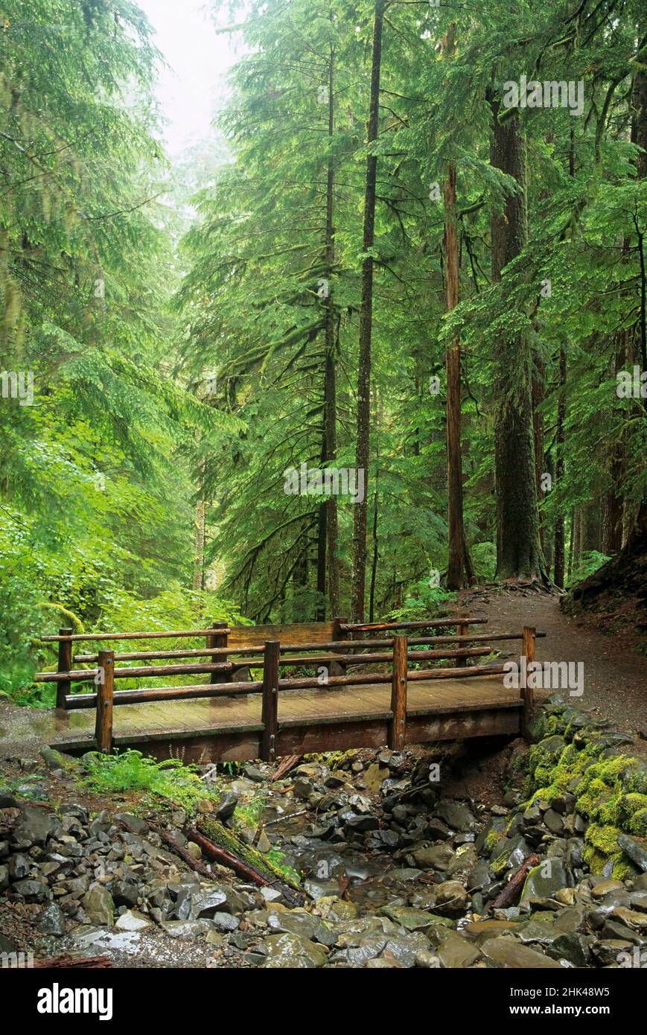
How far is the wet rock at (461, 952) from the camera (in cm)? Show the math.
Endpoints: (436, 951), (480, 951)
True span ≈ 32.4 cm
Span in the image = 480 - 436 = 44 px
Focal length ≈ 680 px
Depth = focal length * true span / span in the image = 680 * 32.4 / 44 = 500.7 cm
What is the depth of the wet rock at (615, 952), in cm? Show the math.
Endpoints: (591, 952), (633, 950)
True span ≈ 28.1 cm
Span in the image = sqrt((633 - 591)^2 + (952 - 950)^2) = 42 px
Depth = focal length * true span / span in the image = 680 * 28.1 / 42 = 455.0 cm
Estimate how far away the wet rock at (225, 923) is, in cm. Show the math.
Endpoints: (212, 921), (239, 921)
True span ≈ 19.4 cm
Span in the image = 239 - 212 = 27 px
Depth = focal length * true span / span in the image = 680 * 19.4 / 27 = 488.6 cm
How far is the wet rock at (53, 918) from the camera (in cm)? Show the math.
Endpoints: (51, 902), (51, 936)
True span ≈ 20.7 cm
Span in the image = 936 - 902 = 34 px
Depth = focal length * true span / span in the image = 680 * 20.7 / 34 = 414.0 cm
